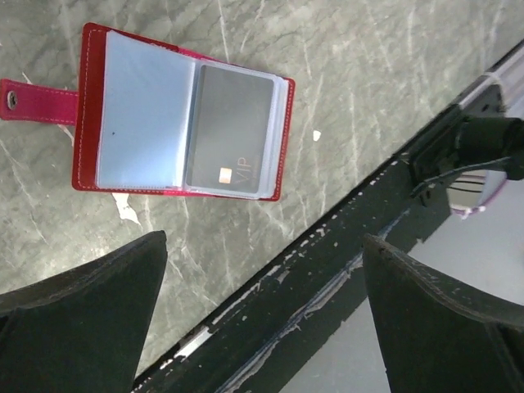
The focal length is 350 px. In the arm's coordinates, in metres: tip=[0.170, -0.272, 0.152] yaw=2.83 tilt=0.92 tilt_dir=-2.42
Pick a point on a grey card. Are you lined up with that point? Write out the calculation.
Grey card: pixel (230, 124)
Going straight down, the gripper lands at: (164, 200)
Error right in the picture ≈ 0.041 m
Error up in the picture ≈ 0.056 m
Picture right, in the arm's axes = (cos(yaw), sin(yaw)) = (cos(2.83), sin(2.83)) = (-0.952, 0.307)
Picture up, in the arm's axes = (-sin(yaw), cos(yaw)) = (-0.307, -0.952)
Move = error right × picture right + error up × picture up = 0.041 × (-0.952, 0.307) + 0.056 × (-0.307, -0.952) = (-0.056, -0.041) m
New position = tip + move = (0.170, -0.272) + (-0.056, -0.041) = (0.114, -0.313) m
Length of the move = √((-0.056)² + (-0.041)²) = 0.069 m
Lined up (within 0.02 m)? 0.069 ≥ 0.02, so no
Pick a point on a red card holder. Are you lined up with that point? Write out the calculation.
Red card holder: pixel (85, 115)
Going straight down, the gripper lands at: (164, 200)
Error right in the picture ≈ -0.051 m
Error up in the picture ≈ 0.058 m
Picture right, in the arm's axes = (cos(yaw), sin(yaw)) = (cos(2.83), sin(2.83)) = (-0.952, 0.307)
Picture up, in the arm's axes = (-sin(yaw), cos(yaw)) = (-0.307, -0.952)
Move = error right × picture right + error up × picture up = -0.051 × (-0.952, 0.307) + 0.058 × (-0.307, -0.952) = (0.031, -0.071) m
New position = tip + move = (0.170, -0.272) + (0.031, -0.071) = (0.201, -0.343) m
Length of the move = √(0.031² + (-0.071)²) = 0.077 m
Lined up (within 0.02 m)? 0.077 ≥ 0.02, so no
